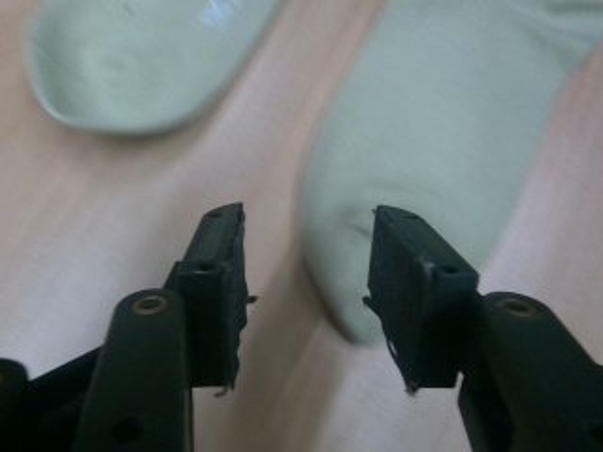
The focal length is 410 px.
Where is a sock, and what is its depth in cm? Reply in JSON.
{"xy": [436, 119], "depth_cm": 15.5}
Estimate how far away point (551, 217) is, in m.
0.148
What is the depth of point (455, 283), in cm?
7.1
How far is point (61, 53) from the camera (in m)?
0.163
